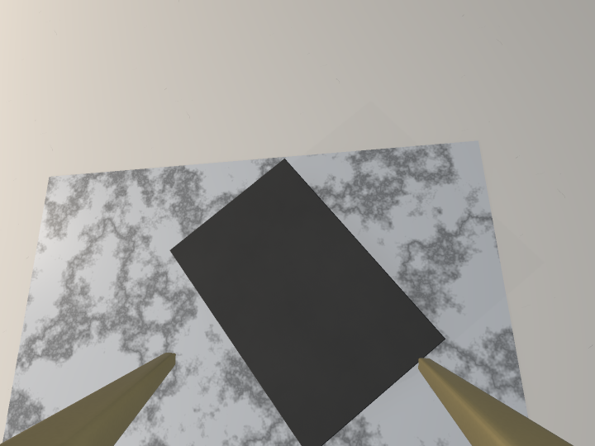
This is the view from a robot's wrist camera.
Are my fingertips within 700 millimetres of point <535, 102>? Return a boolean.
True

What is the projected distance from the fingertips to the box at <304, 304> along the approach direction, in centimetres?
13.9 centimetres

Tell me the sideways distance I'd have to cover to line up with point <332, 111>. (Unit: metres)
0.041 metres right

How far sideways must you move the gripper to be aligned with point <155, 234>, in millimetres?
168 millimetres left

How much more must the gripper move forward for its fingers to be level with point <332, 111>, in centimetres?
26.0 centimetres

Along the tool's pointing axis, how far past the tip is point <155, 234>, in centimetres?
24.6 centimetres

